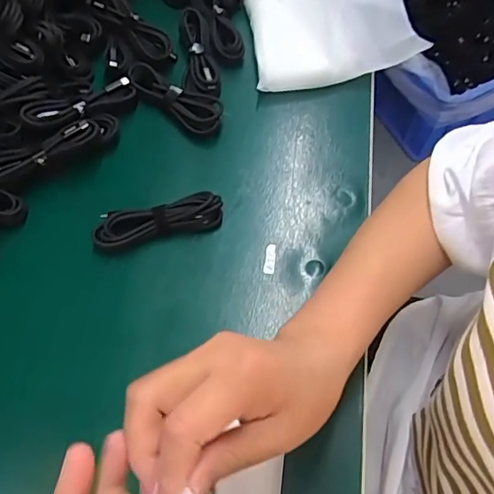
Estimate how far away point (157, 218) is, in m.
0.444
